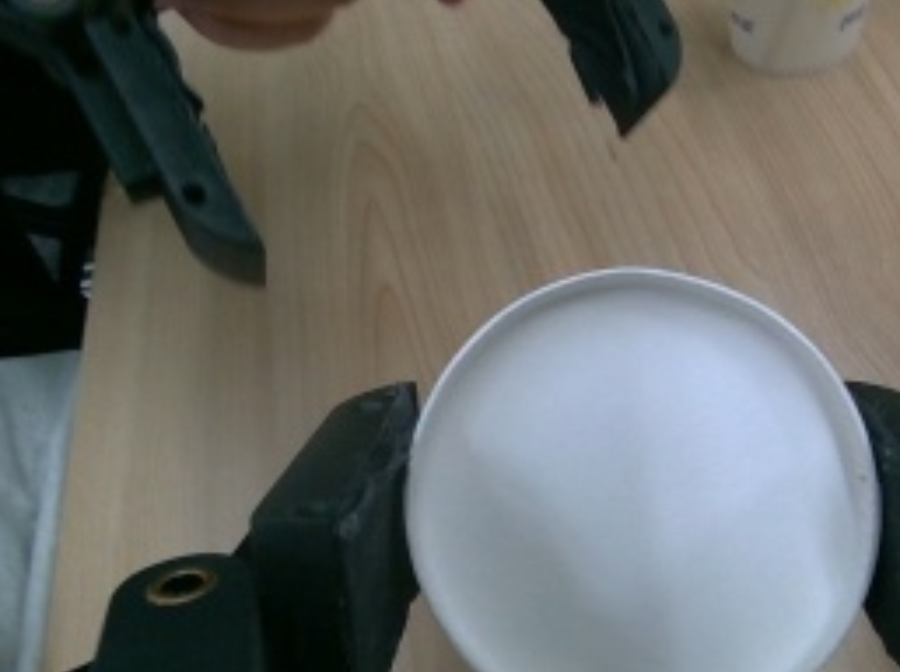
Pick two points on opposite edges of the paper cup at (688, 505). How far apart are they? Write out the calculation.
Actual span ≈ 4.7 cm
Edge pixels: (407, 505), (877, 505)
Apparent span = 877 - 407 = 470 px
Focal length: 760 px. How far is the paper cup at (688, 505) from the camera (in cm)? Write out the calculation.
Distance from the camera = focal length × actual span / apparent span = 760 × 4.7 / 470 = 7.6 cm
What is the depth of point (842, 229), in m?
0.266
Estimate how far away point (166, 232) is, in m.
0.327
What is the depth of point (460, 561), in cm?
7.5
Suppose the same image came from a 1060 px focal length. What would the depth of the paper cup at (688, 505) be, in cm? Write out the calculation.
Distance from the camera = focal length × actual span / apparent span = 1060 × 4.7 / 470 = 10.6 cm
